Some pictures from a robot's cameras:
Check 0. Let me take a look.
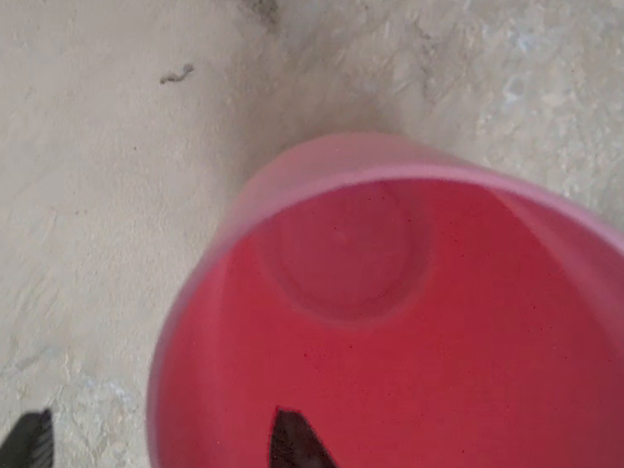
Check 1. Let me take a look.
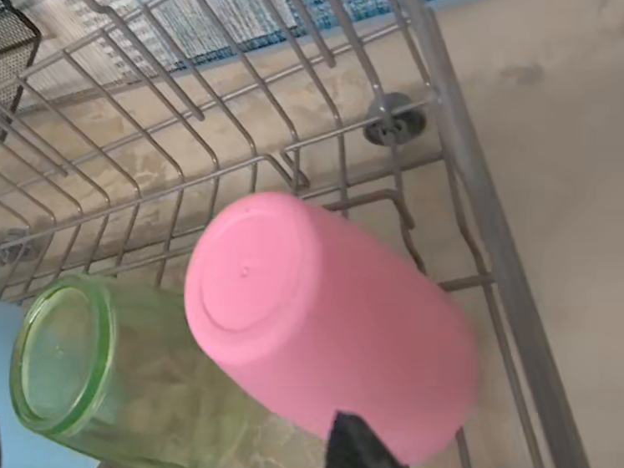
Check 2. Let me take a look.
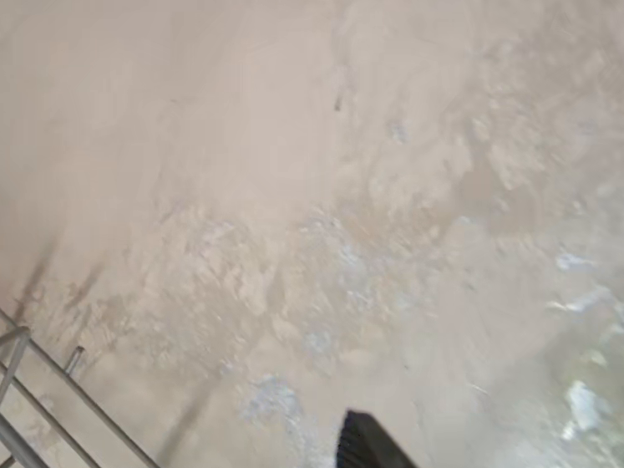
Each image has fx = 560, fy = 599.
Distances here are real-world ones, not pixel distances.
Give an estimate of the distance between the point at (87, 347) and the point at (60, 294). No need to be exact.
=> about 3 cm
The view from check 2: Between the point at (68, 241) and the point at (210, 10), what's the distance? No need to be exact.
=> about 14 cm
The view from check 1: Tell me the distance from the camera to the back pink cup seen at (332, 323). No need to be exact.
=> about 19 cm
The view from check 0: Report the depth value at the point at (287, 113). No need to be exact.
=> about 18 cm
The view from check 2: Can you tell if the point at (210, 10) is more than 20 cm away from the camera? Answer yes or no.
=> yes
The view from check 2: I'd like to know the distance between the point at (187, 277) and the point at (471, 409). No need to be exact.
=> about 13 cm
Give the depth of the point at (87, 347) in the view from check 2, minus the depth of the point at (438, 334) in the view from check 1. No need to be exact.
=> 7 cm
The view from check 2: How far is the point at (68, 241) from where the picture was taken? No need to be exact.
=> about 30 cm
